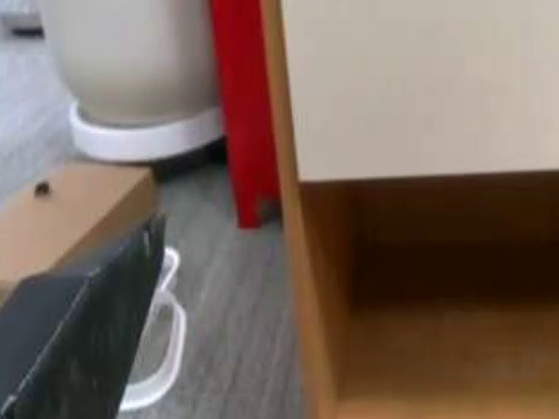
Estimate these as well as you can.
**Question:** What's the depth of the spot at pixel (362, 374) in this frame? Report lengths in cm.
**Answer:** 55.9 cm

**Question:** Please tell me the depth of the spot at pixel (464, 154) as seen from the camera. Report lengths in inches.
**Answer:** 13.7 in

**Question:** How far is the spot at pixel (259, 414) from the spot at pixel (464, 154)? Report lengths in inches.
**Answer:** 15.0 in

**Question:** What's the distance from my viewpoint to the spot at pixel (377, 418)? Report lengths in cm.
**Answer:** 51.5 cm

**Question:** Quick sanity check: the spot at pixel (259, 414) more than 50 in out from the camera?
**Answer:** no

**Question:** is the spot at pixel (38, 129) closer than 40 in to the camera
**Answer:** no

